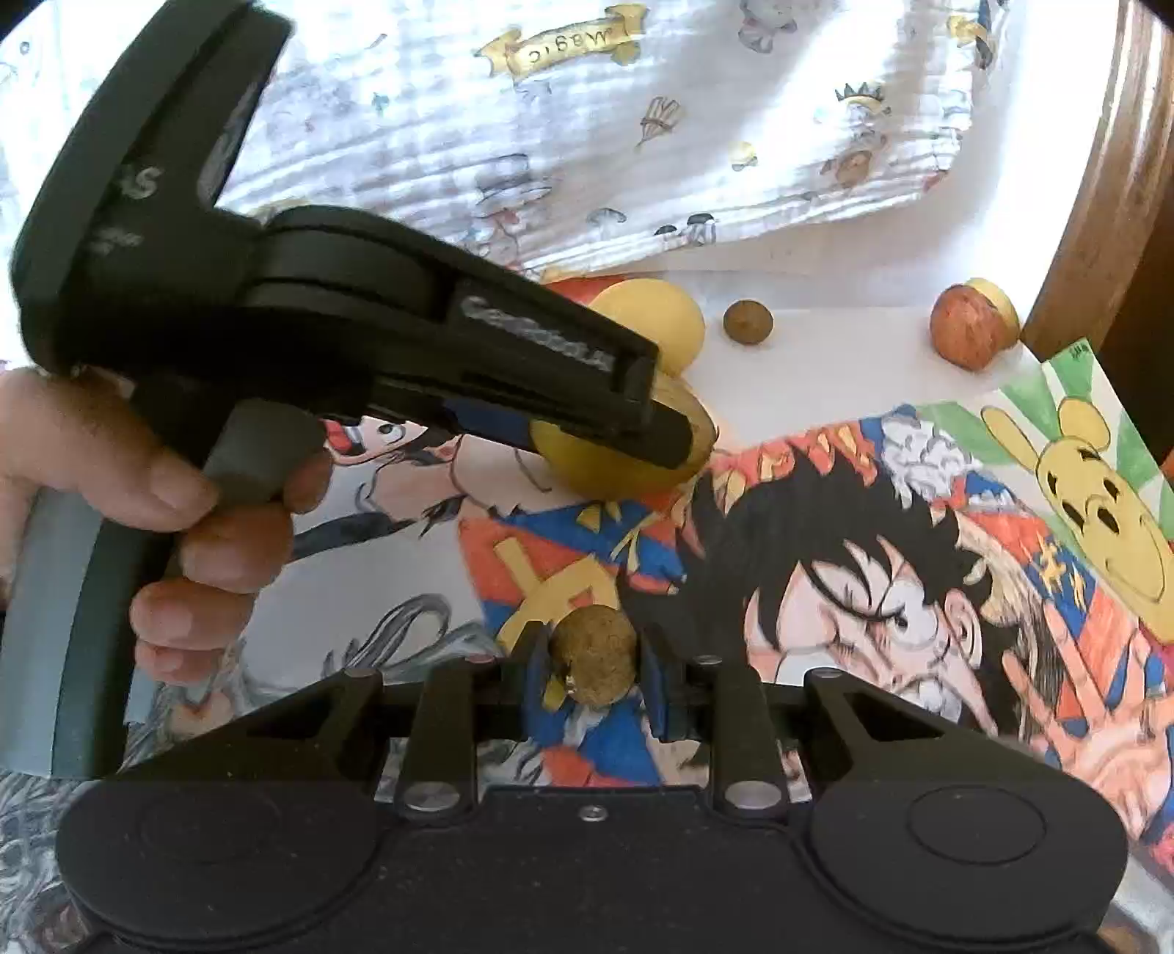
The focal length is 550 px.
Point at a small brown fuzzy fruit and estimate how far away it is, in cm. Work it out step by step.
Position in the image: (593, 652)
Endpoints: (577, 609), (618, 700)
Size in pixels = sqrt((618 - 577)**2 + (700 - 609)**2) = 100 px
Actual size ~ 2.5 cm
Depth = focal length * actual size / size in pixels = 550 * 2.5 / 100 = 13.8 cm
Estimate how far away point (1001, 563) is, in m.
0.205
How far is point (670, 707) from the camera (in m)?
0.093
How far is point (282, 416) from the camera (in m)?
0.095
